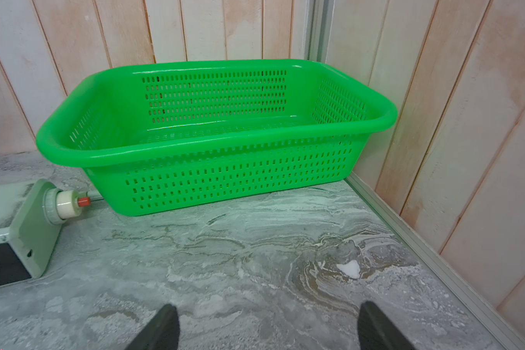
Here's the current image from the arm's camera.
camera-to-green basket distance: 0.260 m.
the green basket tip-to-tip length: 0.353 m.
